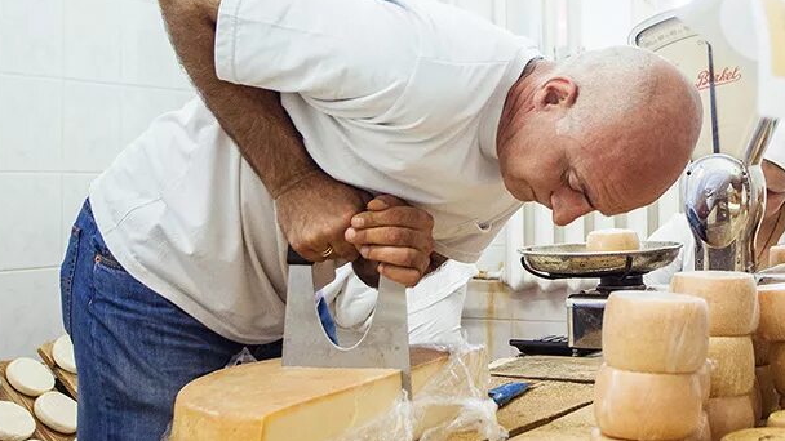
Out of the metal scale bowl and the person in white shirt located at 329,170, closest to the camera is the person in white shirt.
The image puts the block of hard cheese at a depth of 1.56 m.
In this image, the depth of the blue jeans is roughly 2.00 m.
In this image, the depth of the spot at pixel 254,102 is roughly 1.90 m.
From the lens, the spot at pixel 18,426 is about 3.06 m away.
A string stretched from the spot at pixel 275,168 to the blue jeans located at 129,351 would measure 0.40 m.
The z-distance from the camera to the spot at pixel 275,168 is 1.89 m.
